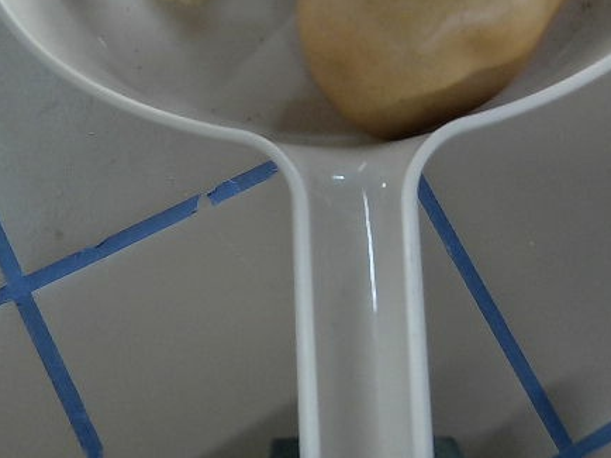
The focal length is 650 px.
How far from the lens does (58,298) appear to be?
37.8cm

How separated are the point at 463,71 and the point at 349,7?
3.8 centimetres

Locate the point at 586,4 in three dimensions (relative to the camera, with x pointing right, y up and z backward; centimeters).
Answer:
(8.7, 6.9, -20.3)

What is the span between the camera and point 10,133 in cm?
39.8

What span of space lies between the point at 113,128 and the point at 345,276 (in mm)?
290

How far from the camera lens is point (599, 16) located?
199mm

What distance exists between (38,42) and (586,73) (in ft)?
0.44

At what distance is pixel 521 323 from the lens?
1.317 feet

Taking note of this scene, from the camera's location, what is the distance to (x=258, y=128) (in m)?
0.21

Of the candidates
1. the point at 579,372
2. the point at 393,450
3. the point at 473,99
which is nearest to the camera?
the point at 393,450

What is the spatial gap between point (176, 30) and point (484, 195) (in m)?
0.26

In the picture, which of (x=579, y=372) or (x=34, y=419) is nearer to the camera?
(x=34, y=419)

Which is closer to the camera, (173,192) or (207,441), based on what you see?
(207,441)

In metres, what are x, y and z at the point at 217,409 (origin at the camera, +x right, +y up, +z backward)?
(-0.050, -0.103, -0.373)

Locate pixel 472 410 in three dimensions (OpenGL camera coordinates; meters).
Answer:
(0.099, -0.108, -0.386)

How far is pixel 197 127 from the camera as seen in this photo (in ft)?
0.50

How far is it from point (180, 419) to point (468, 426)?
16.8 cm

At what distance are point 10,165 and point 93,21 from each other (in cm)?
21.2

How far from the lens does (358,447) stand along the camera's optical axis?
0.15m

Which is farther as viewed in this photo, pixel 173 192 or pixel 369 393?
pixel 173 192

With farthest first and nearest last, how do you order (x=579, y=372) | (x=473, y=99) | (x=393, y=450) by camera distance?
(x=579, y=372) > (x=473, y=99) > (x=393, y=450)

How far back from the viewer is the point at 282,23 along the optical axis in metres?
0.22

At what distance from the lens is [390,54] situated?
18.5 centimetres
